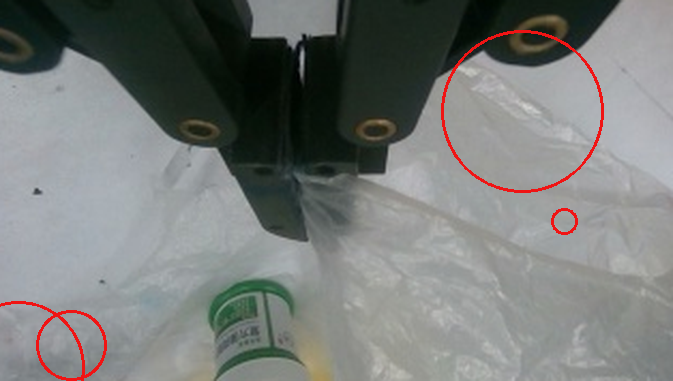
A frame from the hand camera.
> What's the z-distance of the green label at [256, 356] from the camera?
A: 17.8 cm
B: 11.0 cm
A
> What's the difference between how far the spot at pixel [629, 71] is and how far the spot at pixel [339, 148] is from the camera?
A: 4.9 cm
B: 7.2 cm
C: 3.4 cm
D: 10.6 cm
D
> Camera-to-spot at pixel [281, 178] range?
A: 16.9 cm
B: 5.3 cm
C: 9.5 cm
C
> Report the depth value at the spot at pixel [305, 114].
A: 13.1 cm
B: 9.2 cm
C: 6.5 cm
B
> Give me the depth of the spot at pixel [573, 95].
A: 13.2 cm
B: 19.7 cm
B
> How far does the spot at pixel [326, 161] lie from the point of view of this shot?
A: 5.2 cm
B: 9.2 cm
B
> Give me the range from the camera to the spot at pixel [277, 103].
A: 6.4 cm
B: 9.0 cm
B
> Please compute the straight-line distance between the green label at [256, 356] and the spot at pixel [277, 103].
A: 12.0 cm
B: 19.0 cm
A
